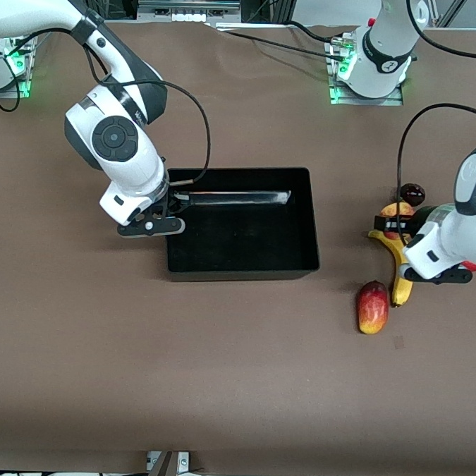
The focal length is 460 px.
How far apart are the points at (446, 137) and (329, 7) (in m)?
1.36
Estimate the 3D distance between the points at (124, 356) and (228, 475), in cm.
33.1
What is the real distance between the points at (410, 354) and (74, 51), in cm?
118.1
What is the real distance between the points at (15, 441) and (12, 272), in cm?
37.8
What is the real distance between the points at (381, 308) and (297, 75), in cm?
68.1
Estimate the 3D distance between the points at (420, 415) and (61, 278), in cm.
86.1
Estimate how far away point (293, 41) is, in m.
1.31
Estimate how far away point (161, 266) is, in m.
1.10
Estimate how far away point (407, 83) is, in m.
1.26
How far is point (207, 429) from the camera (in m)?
0.99
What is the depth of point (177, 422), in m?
0.99
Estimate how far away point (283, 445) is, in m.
0.98
